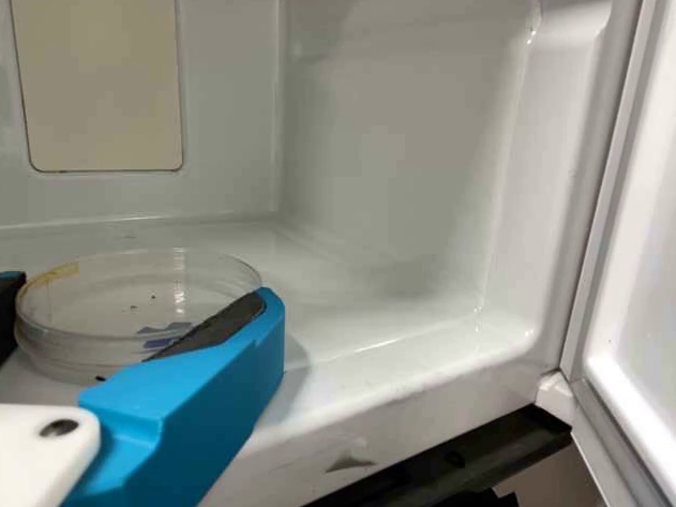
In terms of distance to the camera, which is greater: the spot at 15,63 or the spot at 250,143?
the spot at 250,143

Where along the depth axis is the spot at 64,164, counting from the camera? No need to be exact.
Looks like 0.32 metres.

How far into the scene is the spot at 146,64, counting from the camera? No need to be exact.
The camera is 0.32 metres from the spot at 146,64.

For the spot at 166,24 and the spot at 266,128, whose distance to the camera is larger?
It would be the spot at 266,128.

